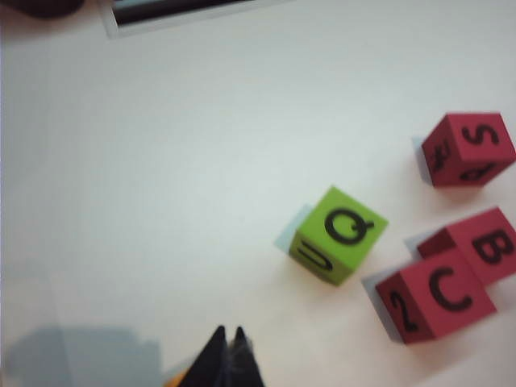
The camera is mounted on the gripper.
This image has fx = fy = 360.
> The pink-red block at [468, 148], left or right of the fingertips, and how much? No need to be exact. Don't use digits.
Right eighteen centimetres.
> In order to align with the lime green block at [334, 239], should the arm translate left or right?
Right.
> Along the tool's pointing axis, how far past the tip is the lime green block at [334, 239]? No need to be exact. Don't use digits.
Fifteen centimetres.
> If the gripper moves 56 centimetres in the direction it points, is it still short of the pink-red block at [468, 148], or not? Yes or no?
No.
